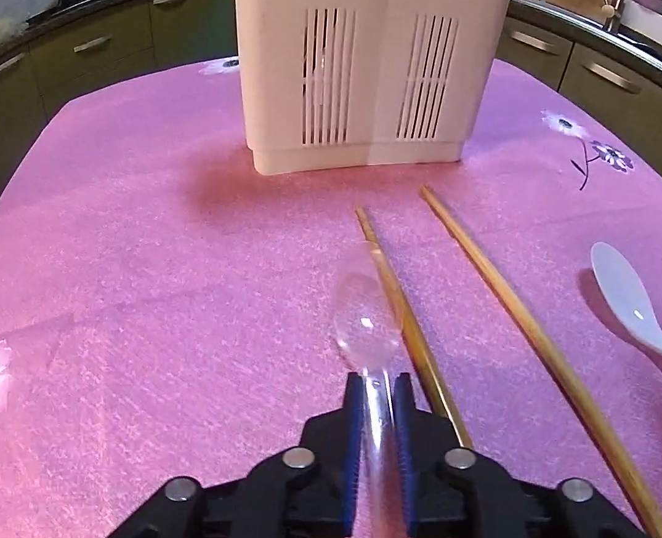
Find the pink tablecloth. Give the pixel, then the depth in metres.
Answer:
(133, 259), 0.170 metres

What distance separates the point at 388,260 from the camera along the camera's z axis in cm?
17.0

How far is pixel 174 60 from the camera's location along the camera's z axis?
1255mm

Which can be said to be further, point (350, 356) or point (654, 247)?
point (654, 247)

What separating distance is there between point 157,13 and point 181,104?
1.238 m

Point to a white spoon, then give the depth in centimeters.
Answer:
(645, 327), 13.7 centimeters

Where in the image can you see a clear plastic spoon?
[363, 323]

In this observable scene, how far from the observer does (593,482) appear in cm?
9.7

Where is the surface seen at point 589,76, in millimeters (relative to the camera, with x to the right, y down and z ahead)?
(516, -417, 579)

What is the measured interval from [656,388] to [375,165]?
19.7 centimetres

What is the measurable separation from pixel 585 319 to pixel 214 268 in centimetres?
17.4

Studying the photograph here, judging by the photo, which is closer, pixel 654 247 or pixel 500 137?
pixel 654 247

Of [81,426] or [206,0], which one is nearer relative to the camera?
[81,426]

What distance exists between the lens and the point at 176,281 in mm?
160

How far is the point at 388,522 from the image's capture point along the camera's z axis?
0.096 metres

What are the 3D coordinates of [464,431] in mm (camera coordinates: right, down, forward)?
(45, 55, 115)

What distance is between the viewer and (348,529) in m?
0.062

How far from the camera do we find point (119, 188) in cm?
21.0

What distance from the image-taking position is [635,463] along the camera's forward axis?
0.325 feet

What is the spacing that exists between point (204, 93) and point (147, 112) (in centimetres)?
5.4

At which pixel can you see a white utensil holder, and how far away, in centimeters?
(363, 50), 16.3 centimeters
